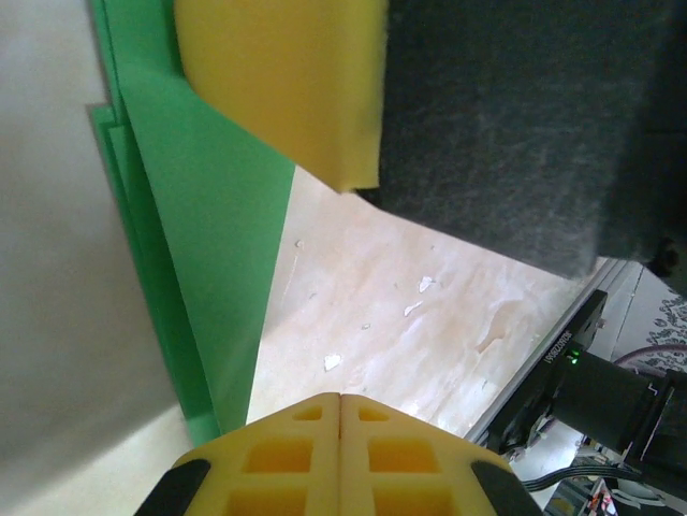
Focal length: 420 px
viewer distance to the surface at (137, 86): 7 centimeters
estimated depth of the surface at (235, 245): 9 centimeters
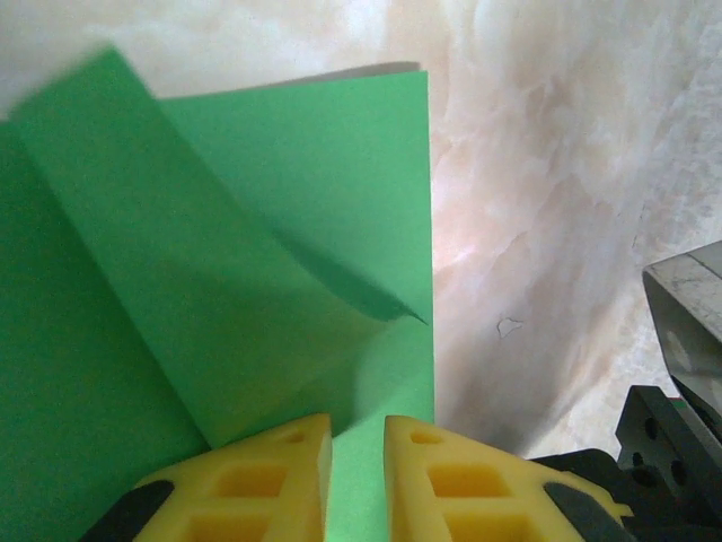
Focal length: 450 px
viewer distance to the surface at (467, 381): 13 centimeters
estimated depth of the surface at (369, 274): 9 centimeters
